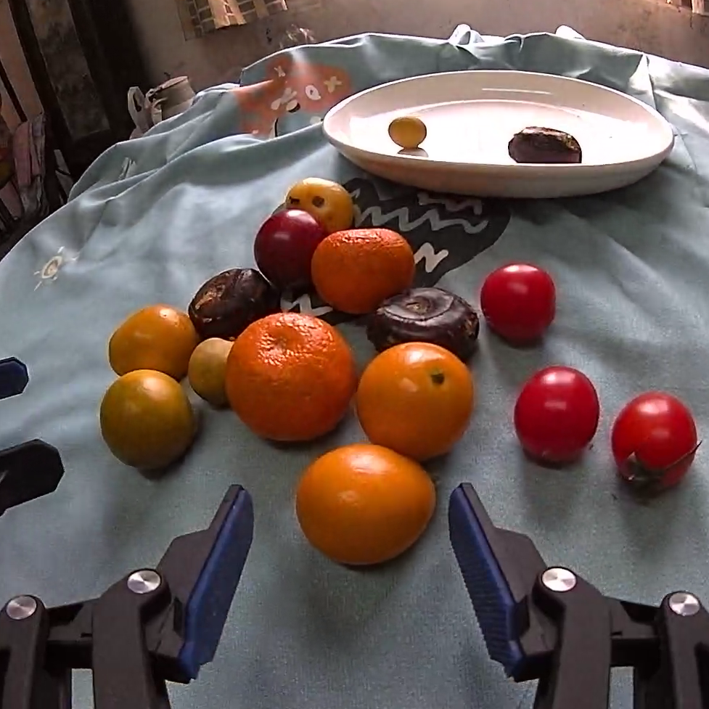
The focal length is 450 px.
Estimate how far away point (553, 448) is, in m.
0.127
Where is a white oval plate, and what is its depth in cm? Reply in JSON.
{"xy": [612, 175], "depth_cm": 18.7}
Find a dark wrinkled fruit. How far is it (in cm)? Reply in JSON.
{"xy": [543, 146], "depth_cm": 22.1}
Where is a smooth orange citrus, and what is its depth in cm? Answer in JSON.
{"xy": [365, 502], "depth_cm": 11.4}
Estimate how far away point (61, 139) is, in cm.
140.7
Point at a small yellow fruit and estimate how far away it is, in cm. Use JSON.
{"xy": [408, 130], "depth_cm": 27.5}
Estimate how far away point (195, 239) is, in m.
0.273
